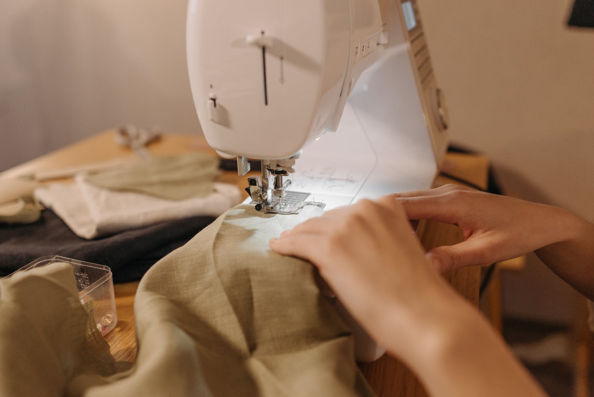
In terms of distance to the camera, which is greater: the clear plastic container at pixel (89, 288) or the folded white cloth at pixel (127, 206)?
folded white cloth

